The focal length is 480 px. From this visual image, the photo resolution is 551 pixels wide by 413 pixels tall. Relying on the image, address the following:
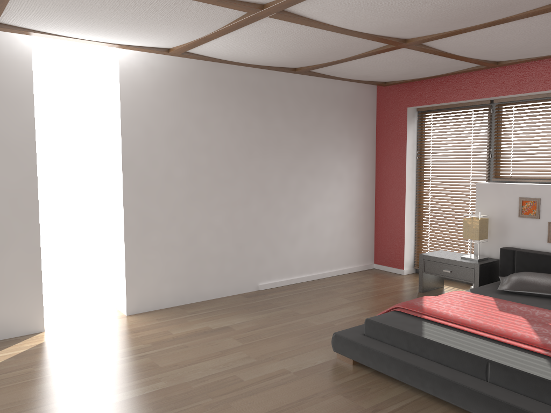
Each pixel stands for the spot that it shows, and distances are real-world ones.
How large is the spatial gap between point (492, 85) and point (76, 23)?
405 cm

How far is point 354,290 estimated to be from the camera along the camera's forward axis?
5312mm

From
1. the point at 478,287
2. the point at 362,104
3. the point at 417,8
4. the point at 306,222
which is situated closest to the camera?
the point at 417,8

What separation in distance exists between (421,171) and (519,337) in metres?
3.41

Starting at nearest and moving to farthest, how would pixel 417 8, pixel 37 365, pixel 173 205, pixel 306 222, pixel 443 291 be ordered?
1. pixel 417 8
2. pixel 37 365
3. pixel 173 205
4. pixel 443 291
5. pixel 306 222

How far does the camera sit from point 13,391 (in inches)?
117

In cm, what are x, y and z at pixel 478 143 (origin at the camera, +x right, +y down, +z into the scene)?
(230, -71, 543)

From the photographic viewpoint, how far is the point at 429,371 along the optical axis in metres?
2.80

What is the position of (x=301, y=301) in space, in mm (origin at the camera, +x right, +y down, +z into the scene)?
(267, 977, 4880)

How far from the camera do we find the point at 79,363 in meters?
3.38

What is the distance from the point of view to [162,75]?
14.7 ft

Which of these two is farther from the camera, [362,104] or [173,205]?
[362,104]

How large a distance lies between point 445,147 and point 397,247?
54.8 inches

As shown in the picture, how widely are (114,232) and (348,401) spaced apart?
2817mm

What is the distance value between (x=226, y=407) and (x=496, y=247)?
137 inches

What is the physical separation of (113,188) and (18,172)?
2.93 ft

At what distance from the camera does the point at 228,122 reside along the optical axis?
4.96m

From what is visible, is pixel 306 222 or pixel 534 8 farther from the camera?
pixel 306 222

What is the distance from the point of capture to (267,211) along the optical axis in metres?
5.34

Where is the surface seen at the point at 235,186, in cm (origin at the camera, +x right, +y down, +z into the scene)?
(-43, -21, 506)

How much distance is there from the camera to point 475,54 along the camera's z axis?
412cm

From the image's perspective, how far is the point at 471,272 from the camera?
474 cm

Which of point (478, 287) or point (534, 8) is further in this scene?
point (478, 287)
